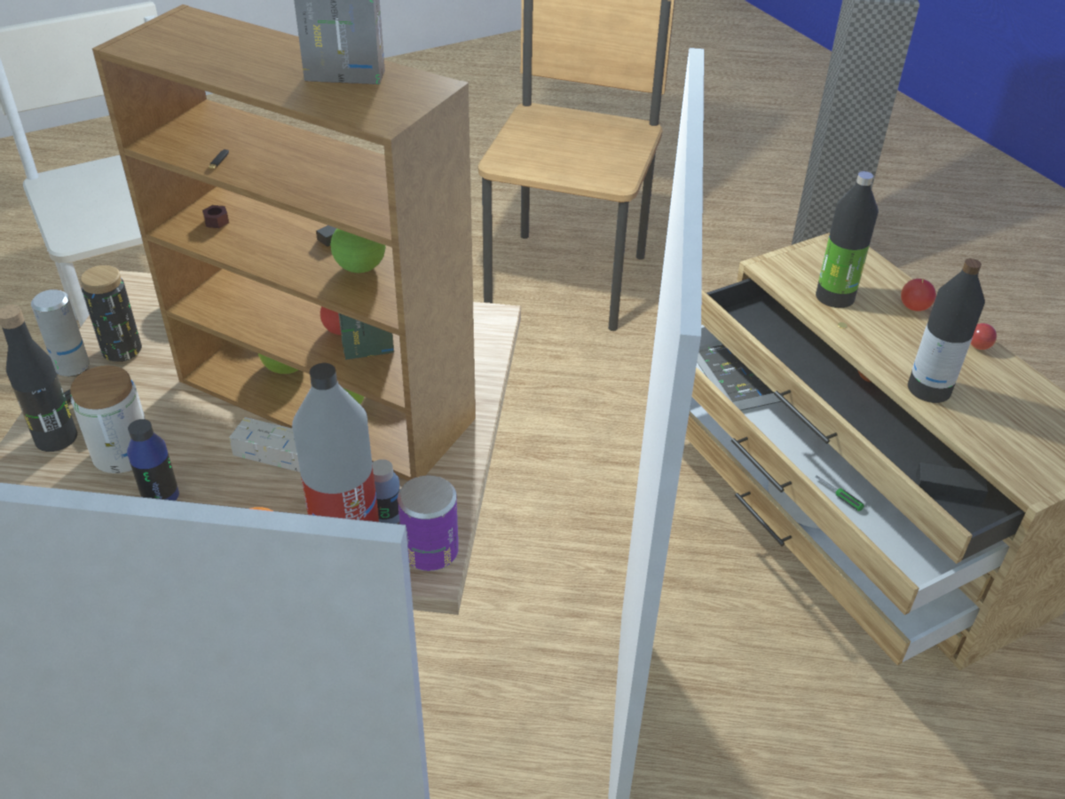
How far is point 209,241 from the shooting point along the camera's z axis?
1.50 m

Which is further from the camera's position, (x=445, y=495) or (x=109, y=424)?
(x=109, y=424)

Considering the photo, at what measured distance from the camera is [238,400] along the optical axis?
5.408 ft

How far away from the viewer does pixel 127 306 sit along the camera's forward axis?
1678 mm

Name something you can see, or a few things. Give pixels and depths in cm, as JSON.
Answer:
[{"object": "nut", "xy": [216, 216], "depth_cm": 151.3}]

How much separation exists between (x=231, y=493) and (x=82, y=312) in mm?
1428

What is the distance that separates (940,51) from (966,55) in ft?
0.42

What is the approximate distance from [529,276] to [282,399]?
5.837 ft

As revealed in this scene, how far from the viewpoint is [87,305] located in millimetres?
1657

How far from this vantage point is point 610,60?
3045 mm

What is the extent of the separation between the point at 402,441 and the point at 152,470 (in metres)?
0.35

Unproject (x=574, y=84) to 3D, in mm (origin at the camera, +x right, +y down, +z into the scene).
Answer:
(167, -1247, 4324)

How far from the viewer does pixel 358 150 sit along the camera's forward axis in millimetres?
1425

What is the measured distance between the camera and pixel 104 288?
1.63 meters

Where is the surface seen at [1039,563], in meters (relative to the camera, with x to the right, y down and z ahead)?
(1.002, 0.323, 2.155)

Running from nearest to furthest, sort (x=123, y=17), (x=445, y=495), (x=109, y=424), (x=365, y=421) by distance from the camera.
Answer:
(x=365, y=421) < (x=445, y=495) < (x=109, y=424) < (x=123, y=17)

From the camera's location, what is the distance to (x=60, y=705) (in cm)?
115.1
